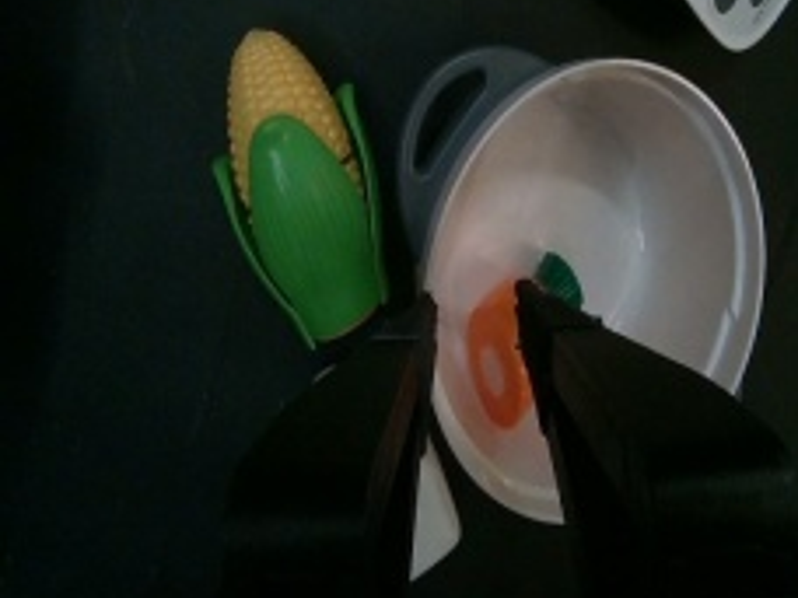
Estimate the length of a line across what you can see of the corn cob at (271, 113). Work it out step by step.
Physical size ≈ 3.0 cm
Opposite edges: (229, 120), (333, 104)
Apparent size = √((333 − 229)² + (120 − 104)²) = 105 px
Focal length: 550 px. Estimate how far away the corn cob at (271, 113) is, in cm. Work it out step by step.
Depth = focal length × physical size / apparent size = 550 × 3.0 / 105 = 15.7 cm
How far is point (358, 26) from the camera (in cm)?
18.3
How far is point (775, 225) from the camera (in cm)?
23.5
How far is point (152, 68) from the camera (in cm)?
17.3
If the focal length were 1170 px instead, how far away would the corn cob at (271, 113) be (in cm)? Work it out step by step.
Depth = focal length × physical size / apparent size = 1170 × 3.0 / 105 = 33.4 cm
